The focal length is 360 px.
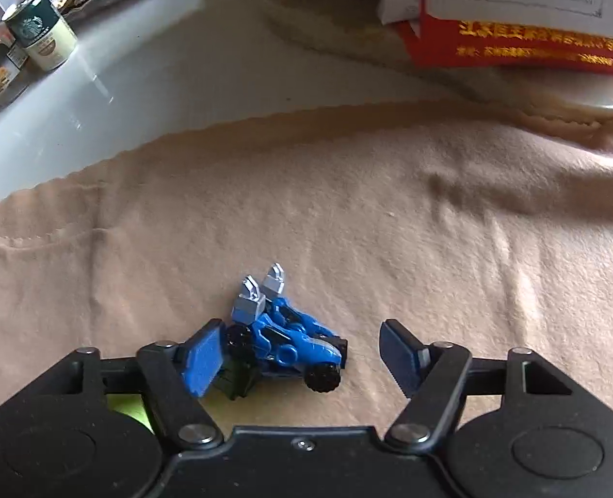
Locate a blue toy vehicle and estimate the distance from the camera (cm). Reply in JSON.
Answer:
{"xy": [287, 343], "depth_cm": 12.0}

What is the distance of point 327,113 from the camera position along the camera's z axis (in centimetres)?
20.5

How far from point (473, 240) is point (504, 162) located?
0.048 meters

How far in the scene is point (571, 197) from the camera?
0.527 feet

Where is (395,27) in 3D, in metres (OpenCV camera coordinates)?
(0.053, -0.132, 0.183)

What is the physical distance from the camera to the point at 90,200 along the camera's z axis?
0.203 m

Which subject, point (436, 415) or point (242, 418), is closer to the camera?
point (436, 415)

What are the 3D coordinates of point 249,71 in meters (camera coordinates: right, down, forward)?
(-0.040, -0.122, 0.226)

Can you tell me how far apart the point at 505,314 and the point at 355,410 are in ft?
0.280

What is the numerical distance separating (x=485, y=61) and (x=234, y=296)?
18.7cm

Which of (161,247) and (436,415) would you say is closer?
(436,415)

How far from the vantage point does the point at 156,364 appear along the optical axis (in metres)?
0.080

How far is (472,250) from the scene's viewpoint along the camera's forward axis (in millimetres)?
168

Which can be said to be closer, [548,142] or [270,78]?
[548,142]

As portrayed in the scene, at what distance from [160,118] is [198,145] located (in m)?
0.045

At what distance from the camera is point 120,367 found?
0.264ft

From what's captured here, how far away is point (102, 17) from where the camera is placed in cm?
28.8

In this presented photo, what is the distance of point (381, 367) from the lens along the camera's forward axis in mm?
156
